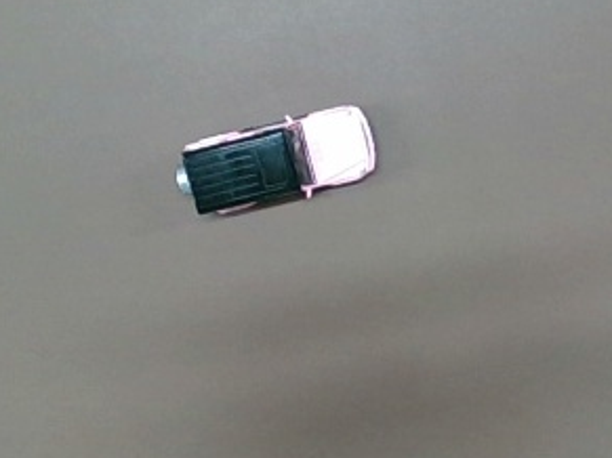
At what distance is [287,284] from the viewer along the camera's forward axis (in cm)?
59.8

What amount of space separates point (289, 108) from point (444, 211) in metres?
0.132

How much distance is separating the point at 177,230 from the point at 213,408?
0.447ft

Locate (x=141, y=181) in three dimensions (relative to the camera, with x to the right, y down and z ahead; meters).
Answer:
(-0.115, -0.034, 0.595)

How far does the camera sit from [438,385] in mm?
598

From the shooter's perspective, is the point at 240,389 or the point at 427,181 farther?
the point at 240,389

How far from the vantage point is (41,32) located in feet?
1.910

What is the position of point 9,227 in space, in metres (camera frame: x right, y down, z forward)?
(-0.211, -0.001, 0.609)

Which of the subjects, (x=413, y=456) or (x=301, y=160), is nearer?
(x=301, y=160)

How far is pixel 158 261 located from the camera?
604 mm

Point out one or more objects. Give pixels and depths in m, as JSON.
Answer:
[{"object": "jeep", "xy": [276, 164], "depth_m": 0.544}]

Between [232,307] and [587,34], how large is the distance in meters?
0.319

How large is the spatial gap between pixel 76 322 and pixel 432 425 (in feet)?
0.894

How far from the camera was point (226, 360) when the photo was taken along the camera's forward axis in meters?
0.611

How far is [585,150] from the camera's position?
1.833 ft

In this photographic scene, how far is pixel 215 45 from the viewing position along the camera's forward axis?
0.573 meters

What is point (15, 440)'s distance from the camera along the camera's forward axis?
0.636m

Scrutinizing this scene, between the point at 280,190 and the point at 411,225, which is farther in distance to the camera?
the point at 411,225
